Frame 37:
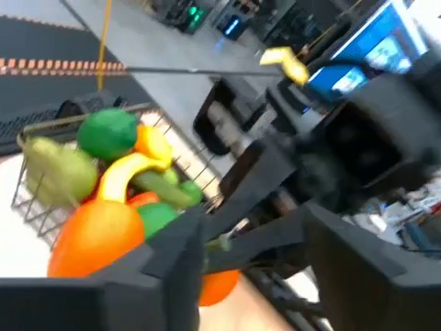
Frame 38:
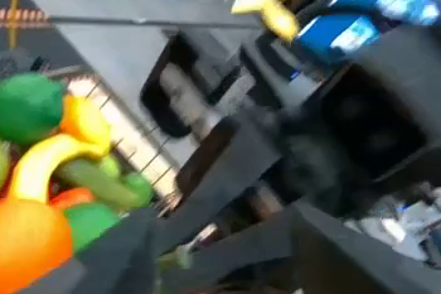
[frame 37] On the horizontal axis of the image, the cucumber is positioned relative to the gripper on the left.
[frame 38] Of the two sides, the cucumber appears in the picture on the left.
